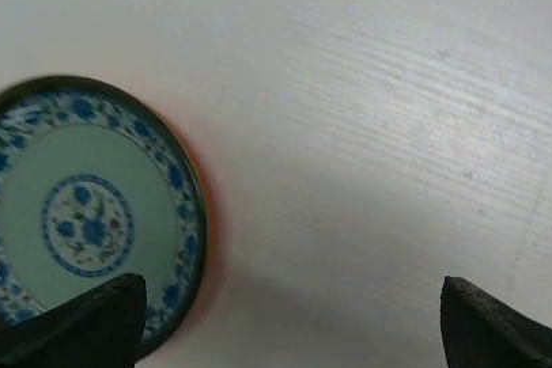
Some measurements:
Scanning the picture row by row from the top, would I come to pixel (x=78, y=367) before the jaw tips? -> no
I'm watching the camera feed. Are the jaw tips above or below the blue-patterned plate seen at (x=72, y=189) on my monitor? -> below
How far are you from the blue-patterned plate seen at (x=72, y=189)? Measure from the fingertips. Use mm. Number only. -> 177
